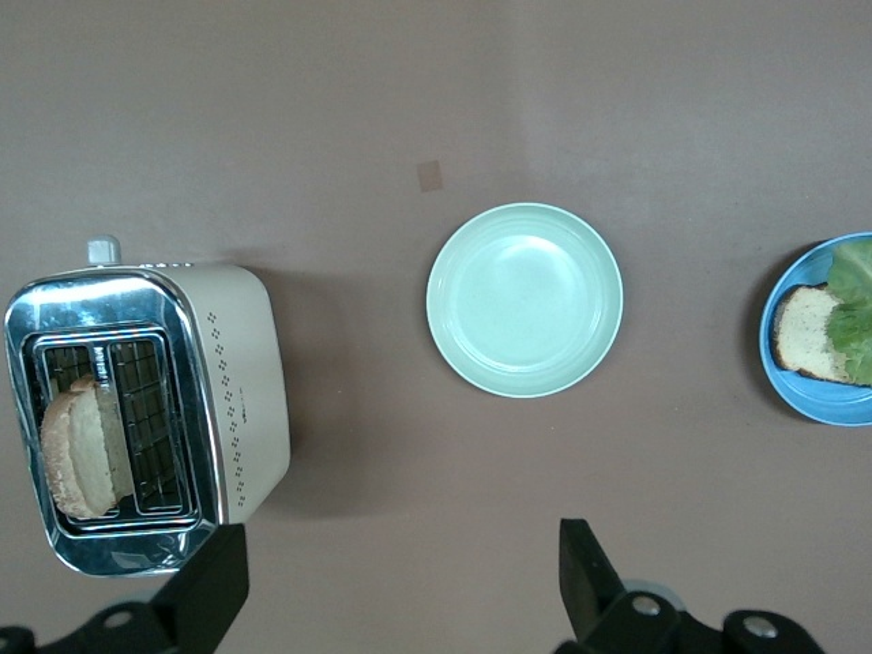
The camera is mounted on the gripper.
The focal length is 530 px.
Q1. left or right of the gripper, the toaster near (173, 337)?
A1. left

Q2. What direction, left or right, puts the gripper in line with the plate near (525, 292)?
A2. right

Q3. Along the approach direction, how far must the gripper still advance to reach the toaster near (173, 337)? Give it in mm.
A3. 231 millimetres

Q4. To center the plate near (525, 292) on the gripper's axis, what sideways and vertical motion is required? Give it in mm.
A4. 98 millimetres to the right, 70 millimetres up

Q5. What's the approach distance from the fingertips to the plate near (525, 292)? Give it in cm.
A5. 39.4 centimetres

